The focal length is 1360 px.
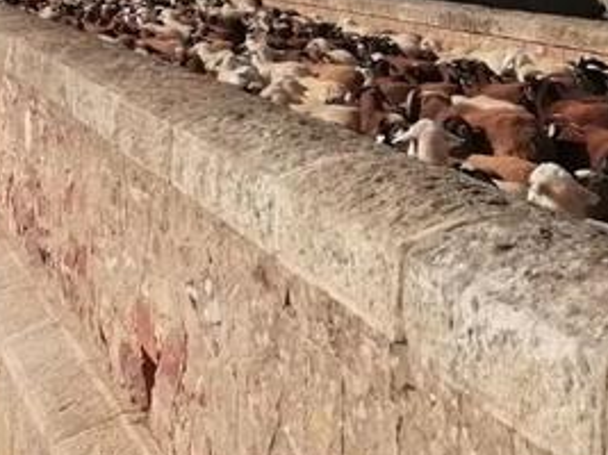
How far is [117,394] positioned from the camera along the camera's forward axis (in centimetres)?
353

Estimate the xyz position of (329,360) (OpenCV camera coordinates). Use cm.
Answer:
(4, 21, 225)

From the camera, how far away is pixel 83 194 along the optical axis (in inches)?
156

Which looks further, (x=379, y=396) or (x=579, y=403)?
(x=379, y=396)

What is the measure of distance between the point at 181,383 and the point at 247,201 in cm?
66

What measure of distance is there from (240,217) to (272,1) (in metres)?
12.6

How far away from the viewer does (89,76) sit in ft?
12.6

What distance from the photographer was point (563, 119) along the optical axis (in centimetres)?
490

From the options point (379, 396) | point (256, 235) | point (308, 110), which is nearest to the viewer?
point (379, 396)

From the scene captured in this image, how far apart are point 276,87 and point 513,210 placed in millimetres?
3711

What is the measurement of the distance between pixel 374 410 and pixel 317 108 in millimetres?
3222

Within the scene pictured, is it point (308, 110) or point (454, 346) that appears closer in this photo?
point (454, 346)

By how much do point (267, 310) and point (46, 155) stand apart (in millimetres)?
2170

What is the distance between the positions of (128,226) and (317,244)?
1.30 m

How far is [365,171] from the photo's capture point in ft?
7.72

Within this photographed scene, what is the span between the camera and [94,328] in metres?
3.82

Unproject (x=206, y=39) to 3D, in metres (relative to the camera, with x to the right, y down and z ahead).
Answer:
(-0.61, -1.18, 8.60)

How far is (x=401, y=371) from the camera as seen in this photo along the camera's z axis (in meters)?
1.99

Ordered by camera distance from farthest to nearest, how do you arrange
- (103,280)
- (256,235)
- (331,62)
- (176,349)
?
(331,62) → (103,280) → (176,349) → (256,235)

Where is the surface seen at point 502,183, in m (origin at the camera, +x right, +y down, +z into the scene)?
(0.51, -0.11, 3.49)

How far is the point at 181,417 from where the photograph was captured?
304 centimetres

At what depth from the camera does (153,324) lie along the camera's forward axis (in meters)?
3.26
